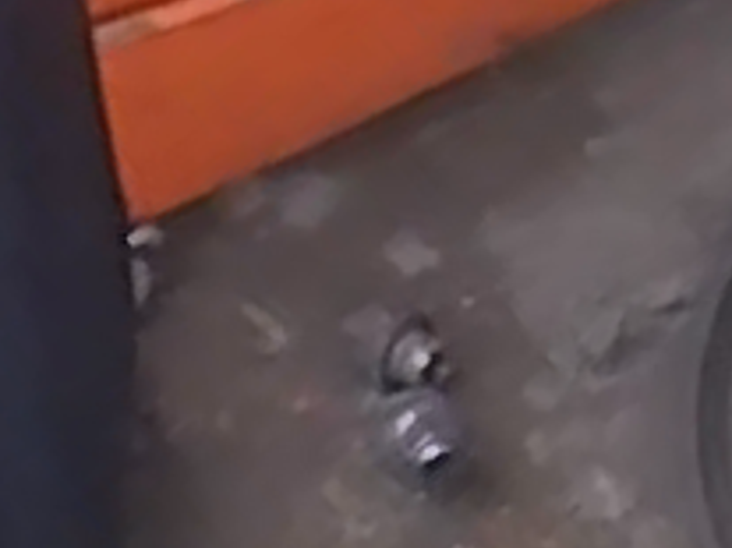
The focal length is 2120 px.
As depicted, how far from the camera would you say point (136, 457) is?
720 mm

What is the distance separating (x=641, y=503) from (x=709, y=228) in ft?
0.324

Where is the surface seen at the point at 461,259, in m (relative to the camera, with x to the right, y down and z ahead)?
(0.033, -0.005, 0.734)

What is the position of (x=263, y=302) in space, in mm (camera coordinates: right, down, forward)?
(-35, 10, 741)

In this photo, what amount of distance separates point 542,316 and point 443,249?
4.6cm

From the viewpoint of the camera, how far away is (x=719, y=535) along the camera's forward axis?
62.5 cm

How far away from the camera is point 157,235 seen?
2.427 ft

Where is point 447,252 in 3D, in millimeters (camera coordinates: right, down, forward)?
(28, -7, 735)

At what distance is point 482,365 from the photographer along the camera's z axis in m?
0.722

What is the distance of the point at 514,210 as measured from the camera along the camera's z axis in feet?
2.406

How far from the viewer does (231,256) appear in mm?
745

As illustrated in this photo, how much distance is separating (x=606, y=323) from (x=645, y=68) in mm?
96

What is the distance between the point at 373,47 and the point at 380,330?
0.094m

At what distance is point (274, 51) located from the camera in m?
0.664

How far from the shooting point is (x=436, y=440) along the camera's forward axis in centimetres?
68.8

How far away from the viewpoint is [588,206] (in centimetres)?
72.7

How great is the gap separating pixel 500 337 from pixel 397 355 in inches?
1.69

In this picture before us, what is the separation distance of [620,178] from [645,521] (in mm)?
120
